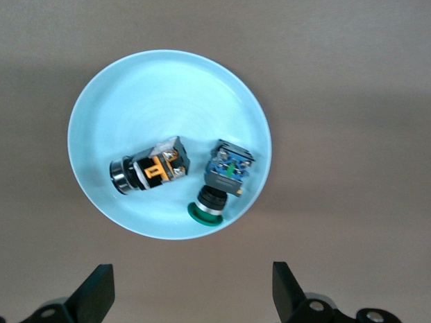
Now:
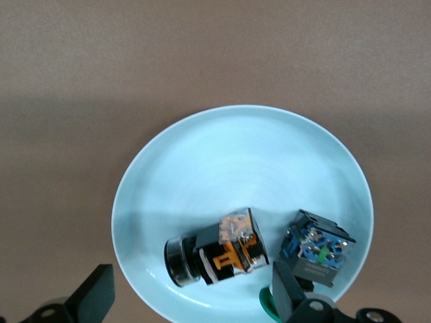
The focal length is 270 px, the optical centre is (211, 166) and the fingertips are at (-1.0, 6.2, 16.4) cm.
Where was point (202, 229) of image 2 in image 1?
[140, 151]
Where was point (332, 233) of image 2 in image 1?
[238, 154]
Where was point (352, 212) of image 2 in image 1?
[258, 141]
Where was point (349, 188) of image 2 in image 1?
[255, 123]
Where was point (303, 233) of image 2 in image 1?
[216, 154]
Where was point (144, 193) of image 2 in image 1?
[93, 123]
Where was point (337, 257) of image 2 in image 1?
[242, 173]
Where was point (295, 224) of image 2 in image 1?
[214, 150]
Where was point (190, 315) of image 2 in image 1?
[137, 223]
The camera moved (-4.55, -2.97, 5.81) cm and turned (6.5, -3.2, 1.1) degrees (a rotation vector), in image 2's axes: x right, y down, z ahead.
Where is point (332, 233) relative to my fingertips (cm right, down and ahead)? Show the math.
Match in image 1: (238, 154)
Lens distortion: small
With the camera's turn undone = (238, 154) rotated by (-6.5, 3.2, -1.1) degrees = (253, 184)
Parallax in x = 253 - 332 = -79 px
Pixels from centre = 253 - 211 = 42 px
Depth = (focal length * move right - pixels from centre * move ahead) / parallax = (270 * (-4.55) - 42 * 5.81) / (-79) = (-1228.5 - 244.02) / (-79) = -1472.52 / (-79) = 18.6 cm
Right of the camera = (x - centre x) * depth / focal length = (332 - 211) * 18.6 / 270 = 8.3 cm
Down from the camera = (y - centre y) * depth / focal length = (233 - 166) * 18.6 / 270 = 4.6 cm
From the fingertips = (right, down, depth) - fingertips = (8.3, 4.6, 18.6) - (-1.0, 6.2, 16.4) = (9.3, -1.6, 2.2) cm
Between the fingers? no
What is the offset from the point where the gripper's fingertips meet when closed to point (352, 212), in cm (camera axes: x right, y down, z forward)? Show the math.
Match in image 1: (258, 141)
Lens distortion: small
With the camera's turn undone = (258, 141) rotated by (-6.5, 3.2, -1.1) degrees = (273, 171)
Parallax in x = 273 - 352 = -79 px
Pixels from centre = 273 - 211 = 62 px
Depth = (focal length * move right - pixels from centre * move ahead) / parallax = (270 * (-4.55) - 62 * 5.81) / (-79) = (-1228.5 - 360.22) / (-79) = -1588.72 / (-79) = 20.1 cm
Right of the camera = (x - centre x) * depth / focal length = (352 - 211) * 20.1 / 270 = 10.5 cm
Down from the camera = (y - centre y) * depth / focal length = (212 - 166) * 20.1 / 270 = 3.4 cm
From the fingertips = (right, down, depth) - fingertips = (10.5, 3.4, 20.1) - (-1.0, 6.2, 16.4) = (11.5, -2.8, 3.7) cm
Between the fingers? no
